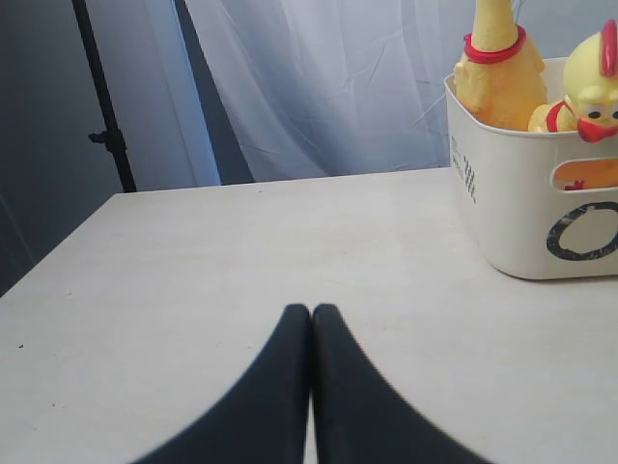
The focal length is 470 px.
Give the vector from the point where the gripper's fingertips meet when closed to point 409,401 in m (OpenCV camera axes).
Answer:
(0.070, 0.102, 0.214)

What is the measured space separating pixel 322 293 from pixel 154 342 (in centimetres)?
15.7

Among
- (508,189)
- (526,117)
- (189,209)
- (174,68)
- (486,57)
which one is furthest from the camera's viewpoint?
(174,68)

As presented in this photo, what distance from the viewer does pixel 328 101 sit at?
0.834m

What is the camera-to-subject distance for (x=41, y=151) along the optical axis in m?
1.214

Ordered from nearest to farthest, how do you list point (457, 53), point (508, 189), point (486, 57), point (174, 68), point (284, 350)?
point (284, 350) < point (508, 189) < point (486, 57) < point (457, 53) < point (174, 68)

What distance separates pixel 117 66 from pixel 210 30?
12.88 inches

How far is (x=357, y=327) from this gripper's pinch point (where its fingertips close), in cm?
29.9

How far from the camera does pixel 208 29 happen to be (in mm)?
858

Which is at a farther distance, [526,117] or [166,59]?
[166,59]

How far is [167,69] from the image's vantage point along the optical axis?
41.05 inches

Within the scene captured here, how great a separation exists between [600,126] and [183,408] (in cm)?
33.1

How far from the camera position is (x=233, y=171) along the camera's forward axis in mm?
1094

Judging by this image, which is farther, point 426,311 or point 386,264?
point 386,264

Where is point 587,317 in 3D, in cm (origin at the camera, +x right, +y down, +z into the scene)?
(22.3, 8.5, 38.2)

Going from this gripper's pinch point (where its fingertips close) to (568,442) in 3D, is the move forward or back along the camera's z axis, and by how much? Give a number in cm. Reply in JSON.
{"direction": "forward", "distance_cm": 17.3}

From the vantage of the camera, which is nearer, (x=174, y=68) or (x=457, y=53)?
(x=457, y=53)

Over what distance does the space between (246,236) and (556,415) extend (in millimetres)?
368

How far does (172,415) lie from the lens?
35.2cm

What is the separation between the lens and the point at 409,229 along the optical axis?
538mm

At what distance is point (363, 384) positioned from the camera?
0.080 meters

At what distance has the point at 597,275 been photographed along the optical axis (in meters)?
0.417

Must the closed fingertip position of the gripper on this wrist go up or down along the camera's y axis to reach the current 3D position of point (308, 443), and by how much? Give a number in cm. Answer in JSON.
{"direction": "down", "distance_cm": 1.8}

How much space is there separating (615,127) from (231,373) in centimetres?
31.1

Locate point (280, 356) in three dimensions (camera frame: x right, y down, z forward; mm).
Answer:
(-5, 27, 89)

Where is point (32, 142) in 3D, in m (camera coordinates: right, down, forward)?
(-0.693, -0.170, 1.208)

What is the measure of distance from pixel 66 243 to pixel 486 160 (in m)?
0.528
